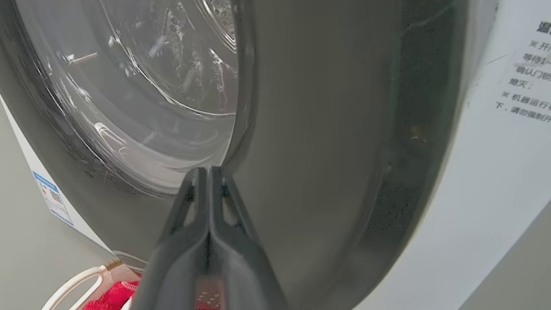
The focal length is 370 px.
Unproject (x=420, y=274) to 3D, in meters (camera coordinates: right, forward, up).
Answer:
(0.111, 0.318, -0.094)

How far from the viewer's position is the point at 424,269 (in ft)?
1.027

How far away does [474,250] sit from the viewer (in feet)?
0.923

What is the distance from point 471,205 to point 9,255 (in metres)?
0.740

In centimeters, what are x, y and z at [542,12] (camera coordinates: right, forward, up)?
(12.9, 20.3, 7.0)

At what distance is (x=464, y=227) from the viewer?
280mm

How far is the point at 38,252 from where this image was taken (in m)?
0.628

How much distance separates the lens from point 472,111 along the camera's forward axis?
24.5 cm

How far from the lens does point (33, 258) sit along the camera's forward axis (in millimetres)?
619

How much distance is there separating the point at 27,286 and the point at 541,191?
70.8cm

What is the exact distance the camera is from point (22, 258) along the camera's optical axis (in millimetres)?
619

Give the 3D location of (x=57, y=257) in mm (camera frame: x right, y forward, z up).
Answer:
(-410, 627, -197)

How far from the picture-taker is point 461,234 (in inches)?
11.14

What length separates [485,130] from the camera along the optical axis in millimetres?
248
